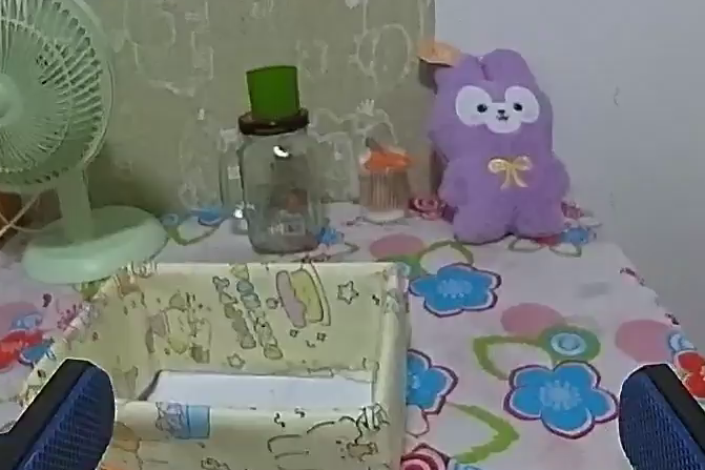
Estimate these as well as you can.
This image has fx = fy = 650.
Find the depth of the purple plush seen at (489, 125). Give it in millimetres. 668 mm.
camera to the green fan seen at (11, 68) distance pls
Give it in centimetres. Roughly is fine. 51 cm.
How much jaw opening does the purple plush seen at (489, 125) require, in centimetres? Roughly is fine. 12 cm.
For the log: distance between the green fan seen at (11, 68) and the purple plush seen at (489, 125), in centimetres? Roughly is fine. 47 cm.
